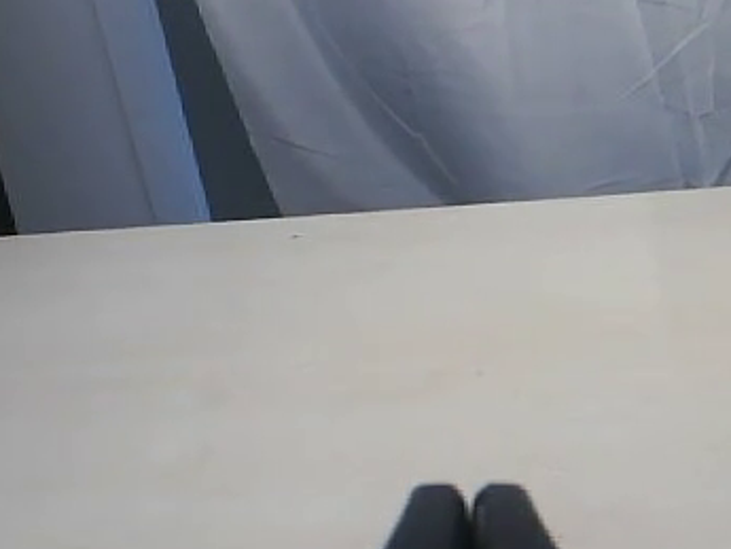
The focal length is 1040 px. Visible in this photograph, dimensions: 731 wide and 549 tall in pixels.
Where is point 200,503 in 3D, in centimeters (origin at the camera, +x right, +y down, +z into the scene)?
(-7.1, 10.0, 46.5)

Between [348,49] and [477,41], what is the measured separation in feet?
0.42

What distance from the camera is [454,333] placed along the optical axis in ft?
1.83

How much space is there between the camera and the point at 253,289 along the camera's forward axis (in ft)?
2.10

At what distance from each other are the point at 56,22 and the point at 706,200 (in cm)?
67.2

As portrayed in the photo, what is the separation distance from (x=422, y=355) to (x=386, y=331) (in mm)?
34

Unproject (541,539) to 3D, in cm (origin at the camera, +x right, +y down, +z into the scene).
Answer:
(1.7, 2.5, 9.9)

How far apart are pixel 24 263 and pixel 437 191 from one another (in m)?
0.40

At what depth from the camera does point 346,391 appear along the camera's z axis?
525mm

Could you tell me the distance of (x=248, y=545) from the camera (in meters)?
0.43

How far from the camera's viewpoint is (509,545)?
9.8cm

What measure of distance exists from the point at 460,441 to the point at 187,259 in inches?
11.24

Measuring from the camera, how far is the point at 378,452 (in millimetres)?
475

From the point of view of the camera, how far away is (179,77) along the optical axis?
1043 millimetres

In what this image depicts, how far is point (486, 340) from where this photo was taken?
0.55m

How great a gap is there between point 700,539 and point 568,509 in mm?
54

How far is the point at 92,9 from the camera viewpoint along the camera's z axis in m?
1.03

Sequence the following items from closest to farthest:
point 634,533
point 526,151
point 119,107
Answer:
point 634,533
point 526,151
point 119,107

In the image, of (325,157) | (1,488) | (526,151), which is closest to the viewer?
(1,488)

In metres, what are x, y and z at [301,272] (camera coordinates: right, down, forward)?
(-0.039, -0.001, 0.652)

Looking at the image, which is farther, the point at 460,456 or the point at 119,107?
the point at 119,107

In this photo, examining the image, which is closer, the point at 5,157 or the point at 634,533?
the point at 634,533

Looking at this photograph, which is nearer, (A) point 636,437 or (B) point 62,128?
(A) point 636,437
